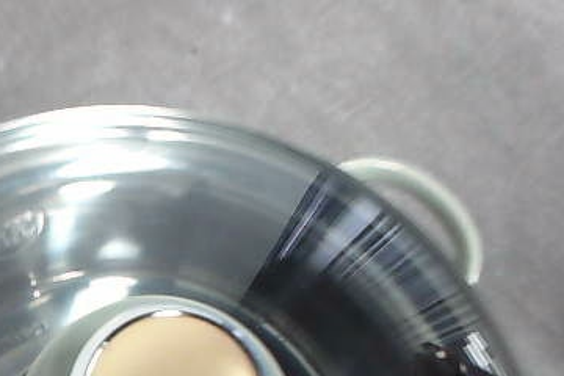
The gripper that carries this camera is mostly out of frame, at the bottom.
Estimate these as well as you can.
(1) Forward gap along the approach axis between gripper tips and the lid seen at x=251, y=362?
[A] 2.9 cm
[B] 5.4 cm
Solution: A
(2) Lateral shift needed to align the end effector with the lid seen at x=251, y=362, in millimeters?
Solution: Right: 17 mm
